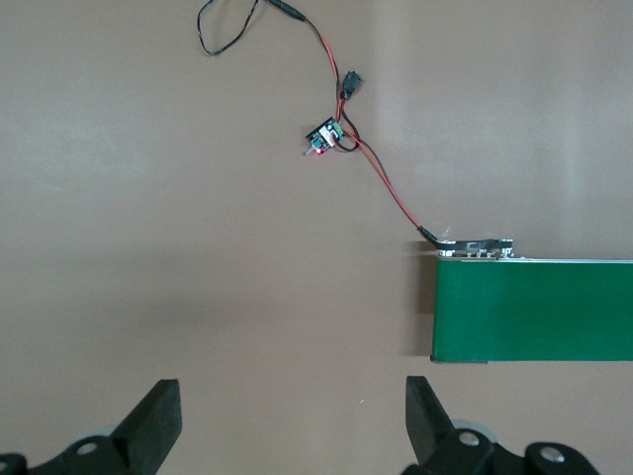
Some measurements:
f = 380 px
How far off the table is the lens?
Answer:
Around 593 millimetres
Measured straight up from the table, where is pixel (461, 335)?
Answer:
Around 69 millimetres
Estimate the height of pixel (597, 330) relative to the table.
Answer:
Around 70 millimetres
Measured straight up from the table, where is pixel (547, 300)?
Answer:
Around 70 millimetres
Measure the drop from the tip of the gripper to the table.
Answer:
Around 439 millimetres
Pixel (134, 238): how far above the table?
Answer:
Around 0 millimetres
